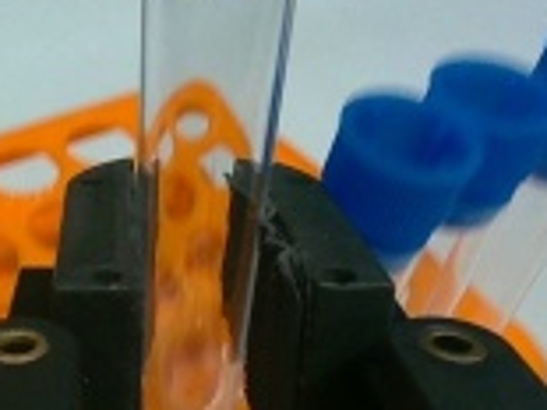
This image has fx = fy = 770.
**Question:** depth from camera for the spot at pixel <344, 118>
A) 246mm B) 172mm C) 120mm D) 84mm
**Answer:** D)

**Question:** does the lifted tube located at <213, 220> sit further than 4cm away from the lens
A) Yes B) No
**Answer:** A)

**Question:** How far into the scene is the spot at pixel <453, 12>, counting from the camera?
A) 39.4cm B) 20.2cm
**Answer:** A)

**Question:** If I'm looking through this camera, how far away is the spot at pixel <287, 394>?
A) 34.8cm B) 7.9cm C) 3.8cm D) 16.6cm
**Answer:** B)

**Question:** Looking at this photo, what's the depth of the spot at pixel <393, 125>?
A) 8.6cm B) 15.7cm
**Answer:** A)

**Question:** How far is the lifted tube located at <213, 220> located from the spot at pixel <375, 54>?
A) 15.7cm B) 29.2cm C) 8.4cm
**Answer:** B)

